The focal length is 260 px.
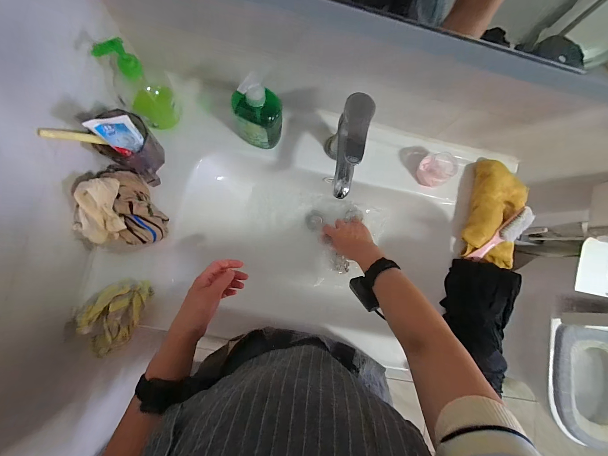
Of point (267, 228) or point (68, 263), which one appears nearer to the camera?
point (68, 263)

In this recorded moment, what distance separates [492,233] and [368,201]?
10.47 inches

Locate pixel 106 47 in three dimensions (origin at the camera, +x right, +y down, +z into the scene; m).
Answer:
(-0.268, -0.245, 0.347)

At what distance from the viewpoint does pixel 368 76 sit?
18.80 inches

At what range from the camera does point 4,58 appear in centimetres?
26.9

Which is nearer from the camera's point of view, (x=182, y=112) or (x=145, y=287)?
(x=145, y=287)

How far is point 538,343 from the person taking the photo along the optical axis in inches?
39.56

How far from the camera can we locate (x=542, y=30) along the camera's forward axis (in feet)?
4.355

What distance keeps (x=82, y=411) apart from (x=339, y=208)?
2.273 ft

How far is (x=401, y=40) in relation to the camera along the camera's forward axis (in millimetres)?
429

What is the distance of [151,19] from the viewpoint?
0.398m

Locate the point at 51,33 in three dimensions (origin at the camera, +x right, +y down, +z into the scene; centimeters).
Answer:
(-31.0, -23.9, 31.5)

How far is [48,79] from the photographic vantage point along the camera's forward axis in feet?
1.059

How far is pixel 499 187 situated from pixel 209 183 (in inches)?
23.43

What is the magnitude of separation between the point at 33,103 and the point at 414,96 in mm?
567

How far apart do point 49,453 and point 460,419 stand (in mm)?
656

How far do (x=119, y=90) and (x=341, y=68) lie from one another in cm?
38.4

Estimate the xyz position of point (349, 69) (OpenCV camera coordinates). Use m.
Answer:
(0.085, -0.296, 0.477)

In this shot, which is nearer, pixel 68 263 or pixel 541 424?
pixel 68 263

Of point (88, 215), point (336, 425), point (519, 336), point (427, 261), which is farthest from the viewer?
point (519, 336)

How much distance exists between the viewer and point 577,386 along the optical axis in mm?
912

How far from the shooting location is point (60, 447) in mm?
467

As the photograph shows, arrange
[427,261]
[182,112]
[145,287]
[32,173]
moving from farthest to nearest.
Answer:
[427,261] > [182,112] > [145,287] > [32,173]
